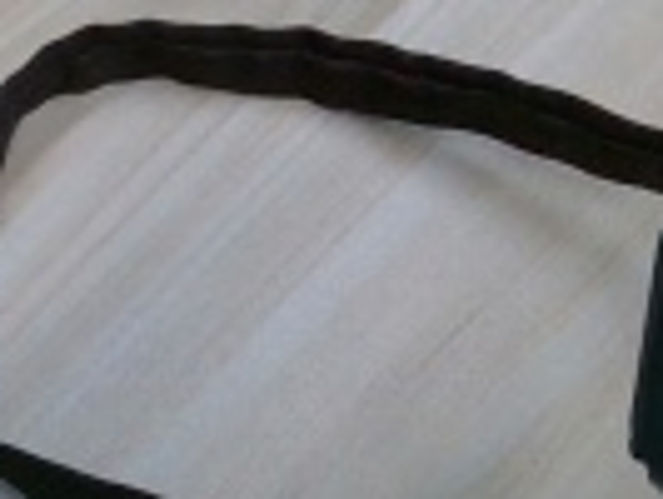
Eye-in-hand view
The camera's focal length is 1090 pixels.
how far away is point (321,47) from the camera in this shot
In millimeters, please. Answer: about 200 mm
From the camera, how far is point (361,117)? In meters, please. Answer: about 0.197 m
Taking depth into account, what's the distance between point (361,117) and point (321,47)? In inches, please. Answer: about 0.6 in
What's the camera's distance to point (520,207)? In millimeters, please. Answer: about 188 mm
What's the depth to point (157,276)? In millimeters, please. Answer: about 180 mm
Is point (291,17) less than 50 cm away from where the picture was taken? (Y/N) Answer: Y
